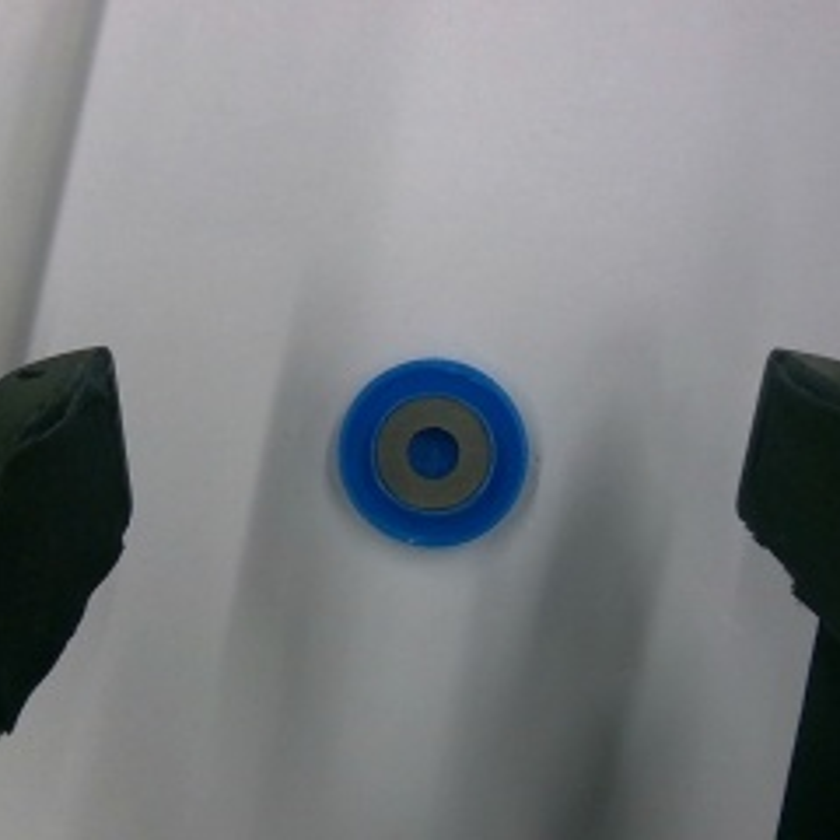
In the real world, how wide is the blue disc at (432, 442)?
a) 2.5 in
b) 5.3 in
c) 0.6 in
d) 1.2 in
d) 1.2 in
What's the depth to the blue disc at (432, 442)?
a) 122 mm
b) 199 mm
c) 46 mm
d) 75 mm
a) 122 mm
